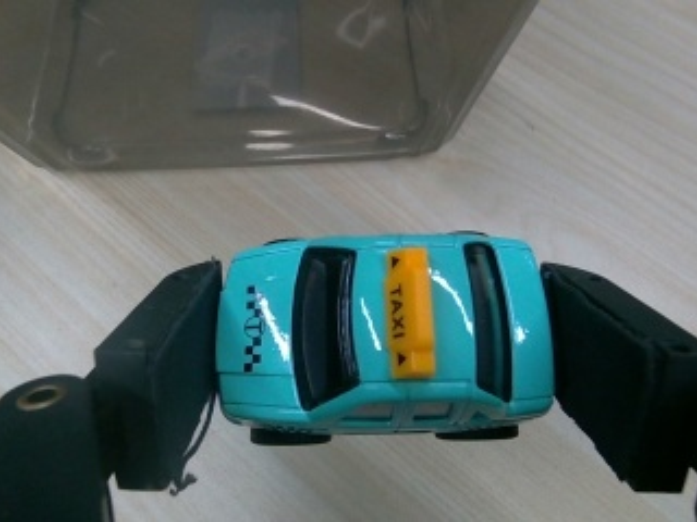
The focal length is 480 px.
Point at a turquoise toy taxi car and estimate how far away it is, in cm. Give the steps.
Pixel: (384, 331)
Endpoints: (216, 333), (549, 333)
Size in pixels = 549 − 216 = 333 px
Physical size ≈ 5.7 cm
Distance = focal length × physical size ÷ size in pixels = 480 × 5.7 ÷ 333 = 8.2 cm
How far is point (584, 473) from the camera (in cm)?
17.2
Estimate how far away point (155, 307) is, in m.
0.075
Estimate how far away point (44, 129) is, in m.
0.214
